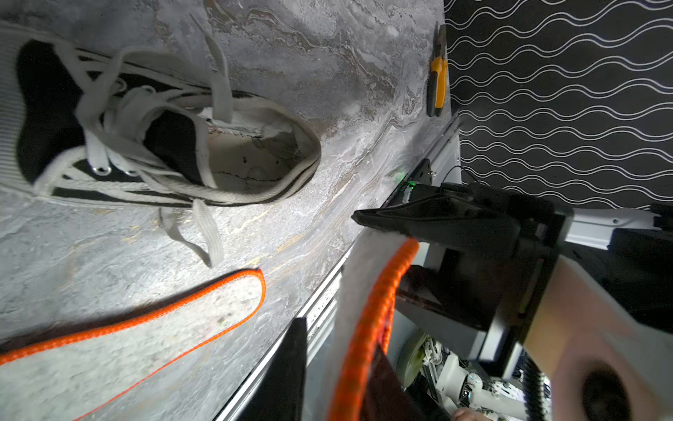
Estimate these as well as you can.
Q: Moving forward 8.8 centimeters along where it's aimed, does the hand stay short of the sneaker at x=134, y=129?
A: No.
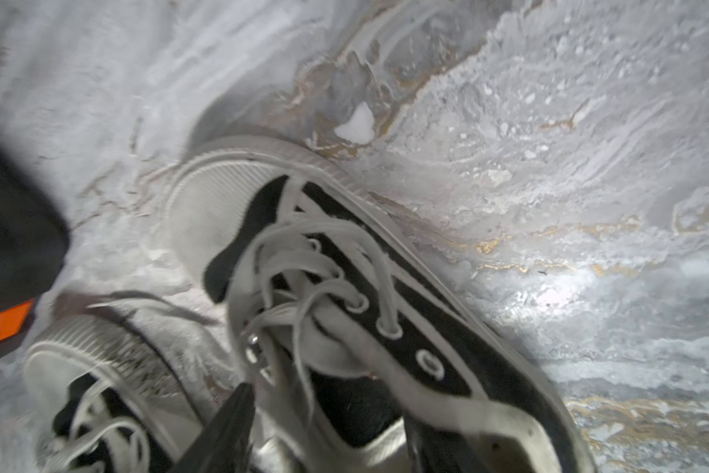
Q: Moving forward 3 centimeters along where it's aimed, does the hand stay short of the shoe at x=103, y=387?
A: Yes.
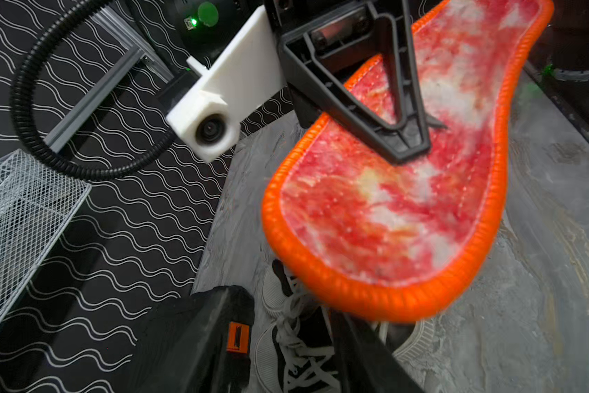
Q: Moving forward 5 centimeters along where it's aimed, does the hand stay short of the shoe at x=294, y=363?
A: Yes.
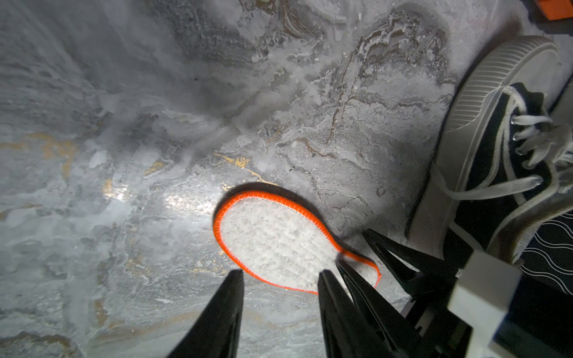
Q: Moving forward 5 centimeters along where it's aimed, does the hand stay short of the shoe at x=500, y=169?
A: Yes.
